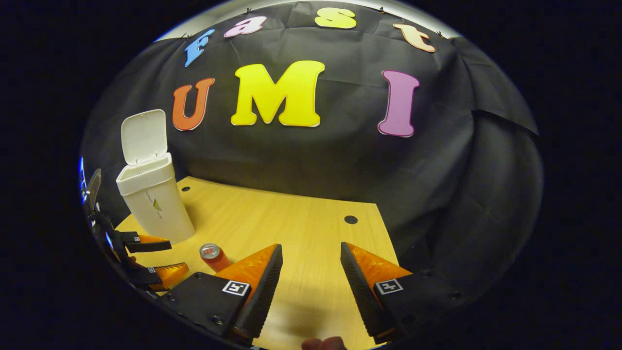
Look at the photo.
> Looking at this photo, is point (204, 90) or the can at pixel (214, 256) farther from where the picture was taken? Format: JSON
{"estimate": "point (204, 90)"}
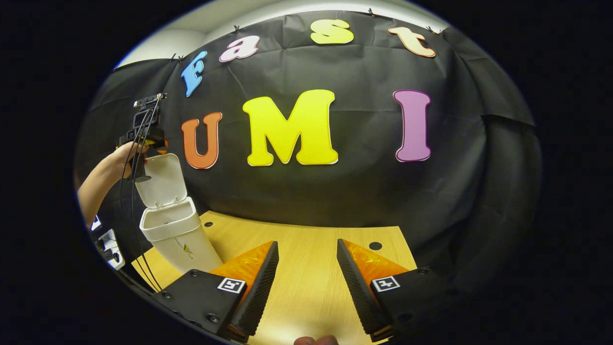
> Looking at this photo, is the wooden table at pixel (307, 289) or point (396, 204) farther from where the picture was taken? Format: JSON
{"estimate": "point (396, 204)"}
